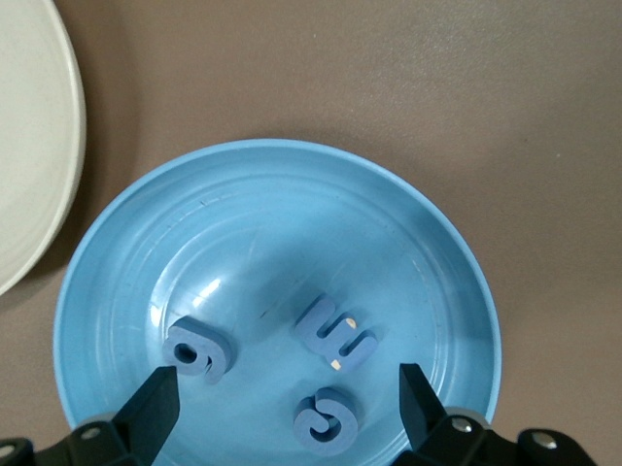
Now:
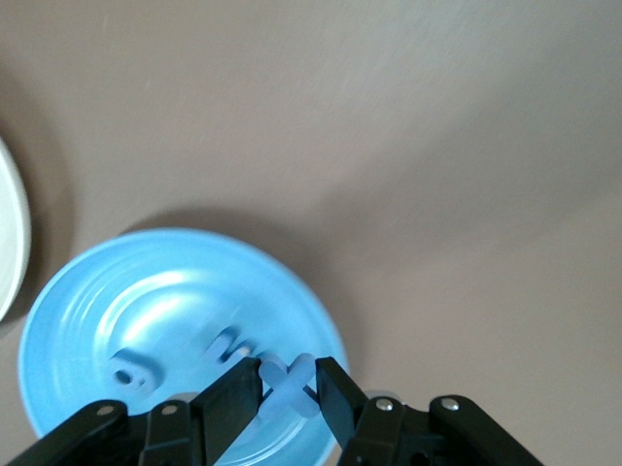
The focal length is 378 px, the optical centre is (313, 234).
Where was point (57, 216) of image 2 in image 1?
[117, 137]
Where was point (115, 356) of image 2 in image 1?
[175, 325]
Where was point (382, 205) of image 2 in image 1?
[545, 130]
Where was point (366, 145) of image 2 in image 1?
[531, 47]
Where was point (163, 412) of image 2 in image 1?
on the gripper
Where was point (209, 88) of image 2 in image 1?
out of view
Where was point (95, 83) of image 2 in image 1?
out of view
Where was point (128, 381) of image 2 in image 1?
[191, 359]
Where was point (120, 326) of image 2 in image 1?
[186, 285]
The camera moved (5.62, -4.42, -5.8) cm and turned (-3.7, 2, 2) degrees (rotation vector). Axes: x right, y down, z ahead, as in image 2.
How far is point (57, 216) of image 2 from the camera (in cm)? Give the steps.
Match in image 1: (117, 137)
Lens distortion: small
Without the rotation = (117, 137) rotated by (3.7, -2, -2) degrees = (92, 116)
Disparity in y = 116 - 216 = -100 px
Pixels from centre = 116 - 234 = -118 px
Depth = (focal length × move down - pixels from centre × move ahead) / disparity = (378 × (-4.42) - (-118) × (-5.8)) / (-100) = (-1670.76 - 684.4) / (-100) = -2355.16 / (-100) = 23.6 cm
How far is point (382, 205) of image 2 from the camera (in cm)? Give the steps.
Match in image 1: (545, 130)
Lens distortion: small
Without the rotation = (545, 130) rotated by (3.7, -2, -2) degrees = (528, 98)
Disparity in x = 528 - 382 = 146 px
Pixels from centre = 528 - 313 = 215 px
Depth = (focal length × move right - pixels from centre × move ahead) / disparity = (378 × 5.62 - 215 × (-5.8)) / 146 = (2124.36 - (-1247)) / 146 = 3371.36 / 146 = 23.1 cm
